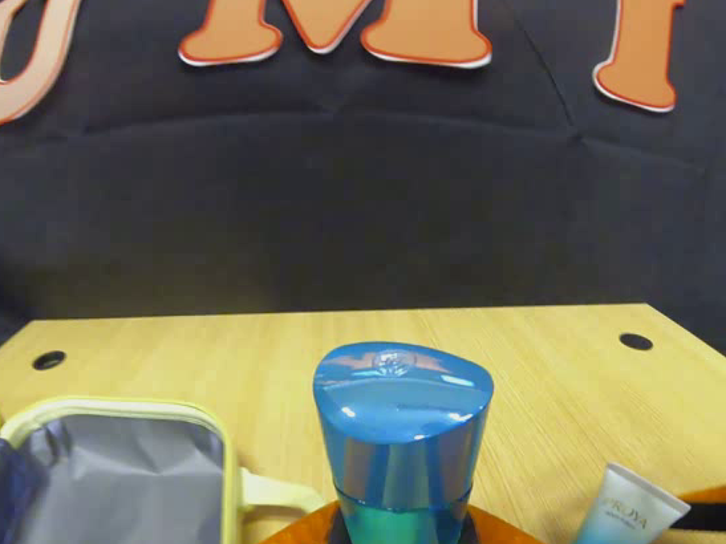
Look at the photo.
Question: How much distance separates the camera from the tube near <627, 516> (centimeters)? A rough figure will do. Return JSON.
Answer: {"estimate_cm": 15}

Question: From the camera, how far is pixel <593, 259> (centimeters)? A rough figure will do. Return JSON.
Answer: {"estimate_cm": 59}

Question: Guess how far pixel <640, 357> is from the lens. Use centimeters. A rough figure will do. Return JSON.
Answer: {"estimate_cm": 49}

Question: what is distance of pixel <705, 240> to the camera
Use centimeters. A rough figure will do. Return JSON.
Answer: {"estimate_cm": 56}

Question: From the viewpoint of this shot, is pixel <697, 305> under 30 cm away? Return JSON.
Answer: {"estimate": false}

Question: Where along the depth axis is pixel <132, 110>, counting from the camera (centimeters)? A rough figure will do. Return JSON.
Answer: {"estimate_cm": 46}

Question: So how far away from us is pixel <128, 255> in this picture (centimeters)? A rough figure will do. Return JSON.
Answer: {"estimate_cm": 57}

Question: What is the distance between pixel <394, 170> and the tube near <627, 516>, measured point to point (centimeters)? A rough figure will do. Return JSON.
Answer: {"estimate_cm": 49}

